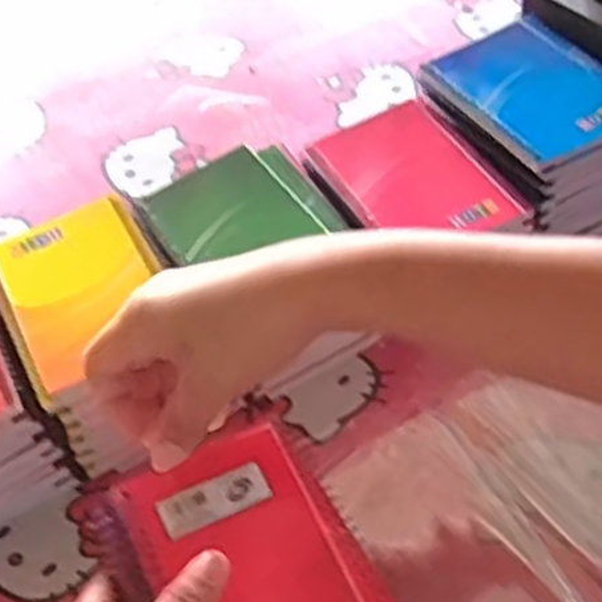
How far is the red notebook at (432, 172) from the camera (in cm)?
53.9
